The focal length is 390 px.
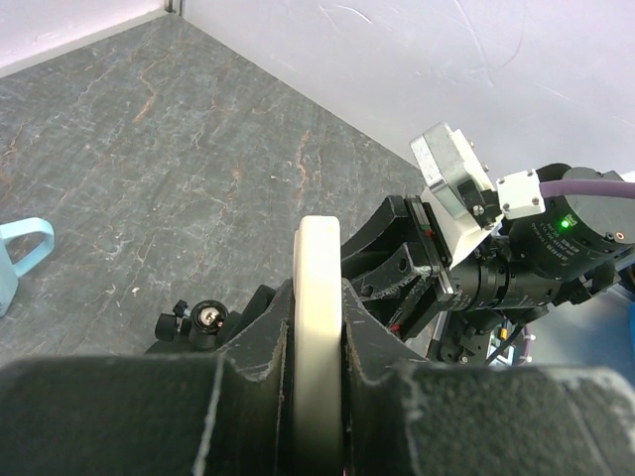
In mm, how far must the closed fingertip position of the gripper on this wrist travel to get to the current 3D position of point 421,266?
95

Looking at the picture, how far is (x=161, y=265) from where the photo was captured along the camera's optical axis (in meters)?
0.465

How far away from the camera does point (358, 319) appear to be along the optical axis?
10.4 cm

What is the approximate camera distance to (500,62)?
0.622m

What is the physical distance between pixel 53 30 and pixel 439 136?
672 mm

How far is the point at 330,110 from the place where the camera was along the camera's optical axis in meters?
0.776

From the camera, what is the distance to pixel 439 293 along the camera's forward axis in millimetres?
231

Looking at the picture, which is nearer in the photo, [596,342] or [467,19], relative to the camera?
[467,19]

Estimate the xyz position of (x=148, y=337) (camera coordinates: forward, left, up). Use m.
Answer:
(0.416, 0.188, -0.106)

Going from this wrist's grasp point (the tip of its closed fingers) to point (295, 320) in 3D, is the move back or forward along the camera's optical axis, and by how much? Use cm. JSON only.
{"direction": "back", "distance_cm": 4.9}

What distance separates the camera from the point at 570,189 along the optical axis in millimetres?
213

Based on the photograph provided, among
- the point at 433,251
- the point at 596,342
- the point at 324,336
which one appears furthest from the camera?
the point at 596,342

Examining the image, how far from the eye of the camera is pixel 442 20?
0.617 metres

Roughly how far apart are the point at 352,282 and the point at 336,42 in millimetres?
588

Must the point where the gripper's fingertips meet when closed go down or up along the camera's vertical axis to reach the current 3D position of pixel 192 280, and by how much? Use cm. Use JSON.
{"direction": "down", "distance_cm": 3.1}

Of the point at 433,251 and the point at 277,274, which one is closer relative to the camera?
the point at 433,251

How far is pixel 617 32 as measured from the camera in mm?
539

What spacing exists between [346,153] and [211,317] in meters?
0.499

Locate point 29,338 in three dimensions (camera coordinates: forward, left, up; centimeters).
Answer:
(37.6, 28.8, -9.7)

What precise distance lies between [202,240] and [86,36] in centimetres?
43.6

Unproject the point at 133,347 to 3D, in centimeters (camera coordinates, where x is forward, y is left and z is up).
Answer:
(40.5, 19.9, -11.3)

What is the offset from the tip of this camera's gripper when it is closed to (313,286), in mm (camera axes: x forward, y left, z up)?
(-48, 1, 6)

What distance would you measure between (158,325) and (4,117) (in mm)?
428

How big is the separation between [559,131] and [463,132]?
0.154 m

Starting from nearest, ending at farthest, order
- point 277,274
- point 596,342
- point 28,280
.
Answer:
point 28,280
point 277,274
point 596,342

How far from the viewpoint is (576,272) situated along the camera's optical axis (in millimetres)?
244
